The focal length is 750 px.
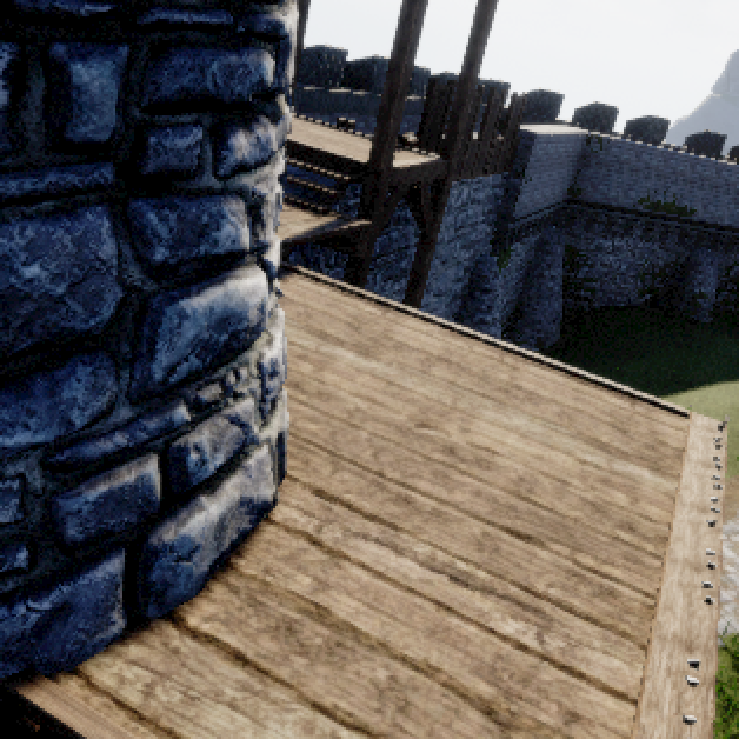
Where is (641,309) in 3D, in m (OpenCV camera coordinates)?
(12.12, -2.70, 33.06)

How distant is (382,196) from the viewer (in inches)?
444

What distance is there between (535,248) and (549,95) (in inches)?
291

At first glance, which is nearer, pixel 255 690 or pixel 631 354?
pixel 255 690

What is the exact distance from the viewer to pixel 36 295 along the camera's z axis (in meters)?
2.53

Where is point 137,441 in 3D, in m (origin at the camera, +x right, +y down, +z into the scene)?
(-0.90, 0.28, 2.98)

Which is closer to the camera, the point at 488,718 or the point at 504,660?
the point at 488,718

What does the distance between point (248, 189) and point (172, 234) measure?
19.2 inches

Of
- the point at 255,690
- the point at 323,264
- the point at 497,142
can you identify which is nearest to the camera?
the point at 255,690

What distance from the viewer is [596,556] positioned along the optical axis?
163 inches

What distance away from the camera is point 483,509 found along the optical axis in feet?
14.3

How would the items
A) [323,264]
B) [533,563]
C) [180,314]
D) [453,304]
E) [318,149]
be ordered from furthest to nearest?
1. [453,304]
2. [323,264]
3. [318,149]
4. [533,563]
5. [180,314]

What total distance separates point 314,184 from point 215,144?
26.3 ft

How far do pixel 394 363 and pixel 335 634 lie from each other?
10.0ft

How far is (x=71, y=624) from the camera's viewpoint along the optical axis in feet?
9.19

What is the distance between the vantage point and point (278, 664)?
119 inches

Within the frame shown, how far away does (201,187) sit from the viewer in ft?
10.1

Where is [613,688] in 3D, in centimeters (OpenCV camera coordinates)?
(107, 139, 330)

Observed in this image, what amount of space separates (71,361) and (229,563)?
1247 millimetres

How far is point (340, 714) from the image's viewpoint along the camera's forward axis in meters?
2.88

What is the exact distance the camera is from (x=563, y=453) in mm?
5222

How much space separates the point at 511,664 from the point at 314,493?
1.39 m

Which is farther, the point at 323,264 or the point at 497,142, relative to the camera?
the point at 497,142
